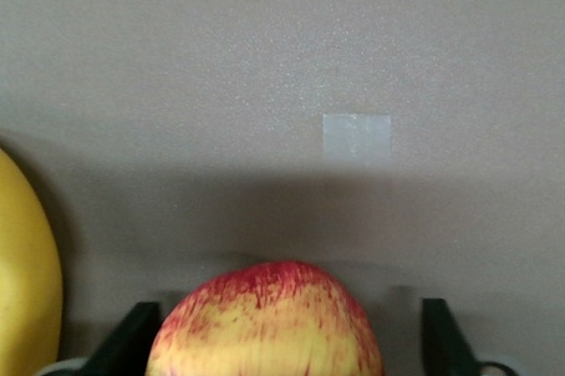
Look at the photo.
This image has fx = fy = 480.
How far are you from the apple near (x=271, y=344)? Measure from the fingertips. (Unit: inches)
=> About 1.9 in
